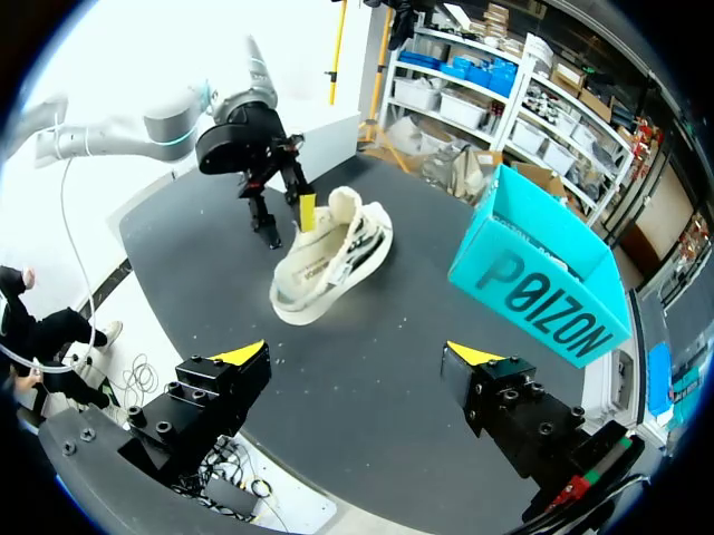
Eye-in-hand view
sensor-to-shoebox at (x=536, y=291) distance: 12 inches
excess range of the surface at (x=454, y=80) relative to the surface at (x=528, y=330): 44 inches
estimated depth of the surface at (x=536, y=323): 13 inches
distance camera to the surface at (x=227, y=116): 9 inches
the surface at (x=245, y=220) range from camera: 17 inches
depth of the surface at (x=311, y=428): 9 inches
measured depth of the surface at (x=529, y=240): 19 inches
